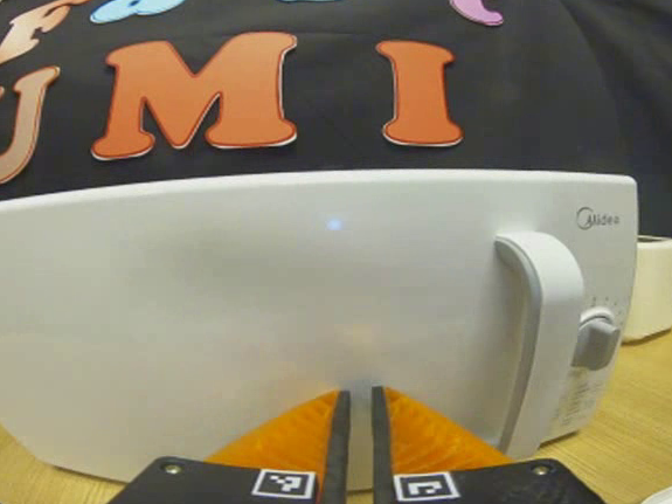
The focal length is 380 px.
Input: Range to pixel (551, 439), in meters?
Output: 0.174 m
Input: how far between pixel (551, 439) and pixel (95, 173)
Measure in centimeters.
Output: 80.0 cm
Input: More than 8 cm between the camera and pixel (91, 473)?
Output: Yes
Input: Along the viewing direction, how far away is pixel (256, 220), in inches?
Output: 5.0 in
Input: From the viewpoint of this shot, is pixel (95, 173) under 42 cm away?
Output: No
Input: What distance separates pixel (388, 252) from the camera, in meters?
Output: 0.134 m
